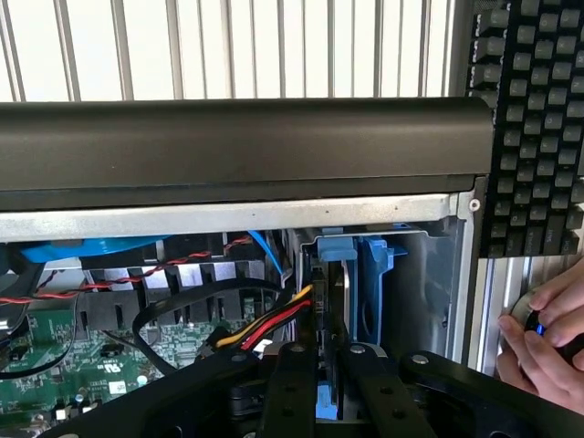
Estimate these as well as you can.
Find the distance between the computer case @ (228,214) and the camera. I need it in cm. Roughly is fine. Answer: around 14 cm
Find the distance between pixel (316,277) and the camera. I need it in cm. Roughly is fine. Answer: around 17 cm
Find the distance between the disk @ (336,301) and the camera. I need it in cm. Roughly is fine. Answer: around 17 cm
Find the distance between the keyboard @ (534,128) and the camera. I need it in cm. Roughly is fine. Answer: around 29 cm
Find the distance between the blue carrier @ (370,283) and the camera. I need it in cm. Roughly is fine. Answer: around 20 cm
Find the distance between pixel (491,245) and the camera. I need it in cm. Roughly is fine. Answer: around 31 cm
